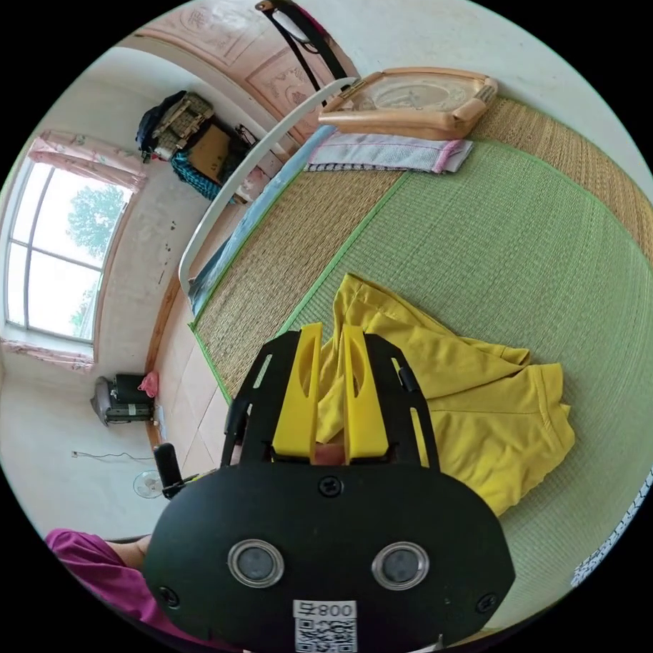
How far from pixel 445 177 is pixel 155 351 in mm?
3542

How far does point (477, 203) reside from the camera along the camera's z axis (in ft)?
0.74

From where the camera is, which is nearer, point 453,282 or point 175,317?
point 453,282

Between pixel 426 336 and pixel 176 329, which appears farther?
pixel 176 329

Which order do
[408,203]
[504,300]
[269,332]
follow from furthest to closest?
[269,332]
[408,203]
[504,300]

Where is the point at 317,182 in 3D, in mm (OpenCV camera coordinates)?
(-23, -338, 403)

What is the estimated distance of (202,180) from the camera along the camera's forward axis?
1285 millimetres

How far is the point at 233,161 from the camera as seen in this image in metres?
1.25

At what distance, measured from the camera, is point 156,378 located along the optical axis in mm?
2200

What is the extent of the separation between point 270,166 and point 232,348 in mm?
1888

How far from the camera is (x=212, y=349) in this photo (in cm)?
47.4

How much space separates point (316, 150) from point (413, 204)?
33.8cm

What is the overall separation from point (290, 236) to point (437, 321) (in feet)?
1.11

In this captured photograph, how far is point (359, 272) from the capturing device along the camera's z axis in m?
0.31

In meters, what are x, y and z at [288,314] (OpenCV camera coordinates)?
(-0.069, -0.022, 0.364)

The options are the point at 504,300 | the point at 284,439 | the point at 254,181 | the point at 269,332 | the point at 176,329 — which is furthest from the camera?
the point at 176,329

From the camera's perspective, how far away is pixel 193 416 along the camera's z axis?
4.970ft

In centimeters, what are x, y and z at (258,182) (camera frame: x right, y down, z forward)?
(-63.0, -132.9, 152.5)

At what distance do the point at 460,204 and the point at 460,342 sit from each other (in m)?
0.22

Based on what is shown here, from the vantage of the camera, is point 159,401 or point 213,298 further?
point 159,401

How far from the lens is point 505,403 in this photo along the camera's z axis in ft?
0.55

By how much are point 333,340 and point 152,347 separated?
3285 mm

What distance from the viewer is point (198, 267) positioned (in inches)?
75.66
